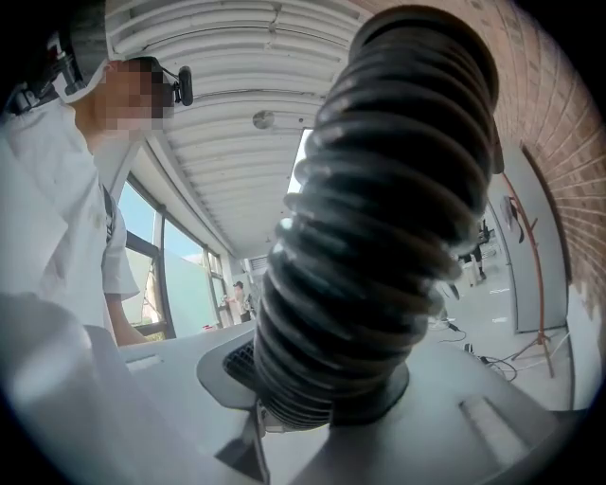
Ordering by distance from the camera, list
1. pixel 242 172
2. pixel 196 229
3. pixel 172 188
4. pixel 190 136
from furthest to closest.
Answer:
1. pixel 196 229
2. pixel 242 172
3. pixel 172 188
4. pixel 190 136

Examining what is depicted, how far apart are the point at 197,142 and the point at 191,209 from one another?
1045 mm

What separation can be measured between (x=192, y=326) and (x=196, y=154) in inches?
91.73

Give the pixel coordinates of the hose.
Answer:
(379, 219)

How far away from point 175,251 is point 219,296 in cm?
179.9

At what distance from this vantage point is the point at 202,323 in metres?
1.963

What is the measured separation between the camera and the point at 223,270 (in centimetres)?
367.9

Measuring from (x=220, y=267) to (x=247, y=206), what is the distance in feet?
6.905

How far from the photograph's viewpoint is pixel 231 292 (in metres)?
3.565

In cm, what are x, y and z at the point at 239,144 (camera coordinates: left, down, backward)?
(75.7, -122.5, -142.7)

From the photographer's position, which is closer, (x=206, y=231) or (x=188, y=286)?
(x=188, y=286)

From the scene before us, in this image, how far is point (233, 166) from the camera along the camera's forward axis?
1698mm

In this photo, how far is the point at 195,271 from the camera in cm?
227.9

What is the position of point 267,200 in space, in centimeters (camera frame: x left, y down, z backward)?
(68.5, -90.9, -270.9)

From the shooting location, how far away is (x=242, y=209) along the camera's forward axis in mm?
2725

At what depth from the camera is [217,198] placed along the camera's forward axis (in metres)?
2.157

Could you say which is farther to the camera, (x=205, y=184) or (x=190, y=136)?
(x=205, y=184)

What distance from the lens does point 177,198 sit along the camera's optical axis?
4.761ft
